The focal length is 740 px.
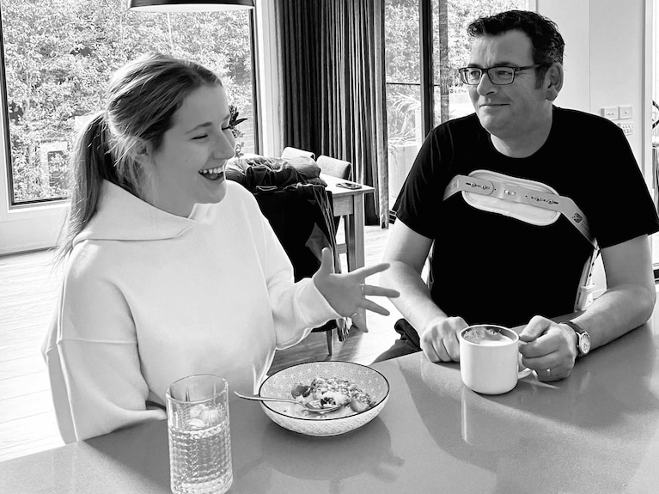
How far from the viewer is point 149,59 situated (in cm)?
142

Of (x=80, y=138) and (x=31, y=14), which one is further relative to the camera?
(x=31, y=14)

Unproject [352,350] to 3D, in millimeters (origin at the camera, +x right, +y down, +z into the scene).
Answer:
(115, 510, 3669)

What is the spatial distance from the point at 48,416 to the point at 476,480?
2.46m

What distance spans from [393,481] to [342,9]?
232 inches

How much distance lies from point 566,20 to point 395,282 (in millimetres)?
2527

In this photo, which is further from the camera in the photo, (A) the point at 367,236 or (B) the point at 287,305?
(A) the point at 367,236

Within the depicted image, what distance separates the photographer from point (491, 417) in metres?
1.17

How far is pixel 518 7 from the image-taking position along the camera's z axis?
4.78 m

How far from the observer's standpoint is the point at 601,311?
4.94 ft

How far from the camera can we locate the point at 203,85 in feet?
4.57

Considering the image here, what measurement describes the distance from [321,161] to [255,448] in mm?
3689

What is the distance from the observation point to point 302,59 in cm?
694

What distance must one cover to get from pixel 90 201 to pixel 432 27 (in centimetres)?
473

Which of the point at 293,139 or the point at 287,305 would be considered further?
the point at 293,139

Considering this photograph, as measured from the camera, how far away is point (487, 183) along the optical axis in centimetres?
187

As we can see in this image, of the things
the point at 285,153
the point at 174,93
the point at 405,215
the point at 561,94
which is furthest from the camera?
the point at 285,153

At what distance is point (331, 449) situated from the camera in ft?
3.54

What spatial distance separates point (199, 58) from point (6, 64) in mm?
1651

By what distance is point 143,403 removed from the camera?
1.32 m

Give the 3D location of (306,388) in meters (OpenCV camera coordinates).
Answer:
(-0.04, 0.23, 1.22)

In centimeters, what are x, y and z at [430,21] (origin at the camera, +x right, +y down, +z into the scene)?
(78, -172, 566)

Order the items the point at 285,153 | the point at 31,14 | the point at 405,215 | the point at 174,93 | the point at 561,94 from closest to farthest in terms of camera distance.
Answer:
the point at 174,93 < the point at 405,215 < the point at 561,94 < the point at 285,153 < the point at 31,14
